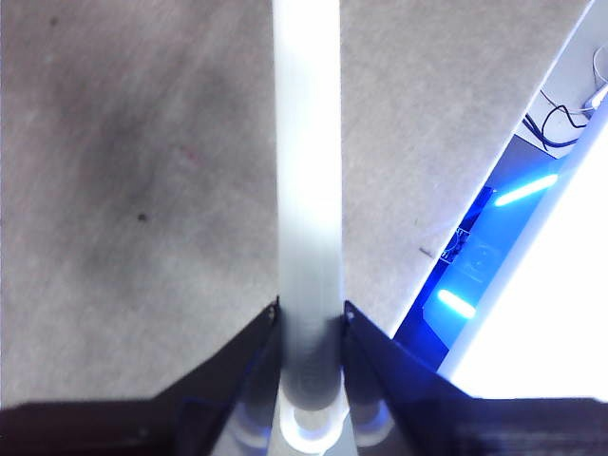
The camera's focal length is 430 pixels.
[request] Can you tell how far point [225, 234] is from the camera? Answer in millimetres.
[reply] 240 millimetres.
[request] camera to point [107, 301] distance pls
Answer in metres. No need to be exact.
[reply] 0.24 metres.
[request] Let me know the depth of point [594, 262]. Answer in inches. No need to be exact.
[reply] 9 inches.
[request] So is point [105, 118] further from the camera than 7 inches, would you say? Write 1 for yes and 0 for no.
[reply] 1
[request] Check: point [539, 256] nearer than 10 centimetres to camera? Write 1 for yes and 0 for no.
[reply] 0
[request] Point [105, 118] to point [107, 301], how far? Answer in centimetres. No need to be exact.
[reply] 10 centimetres.
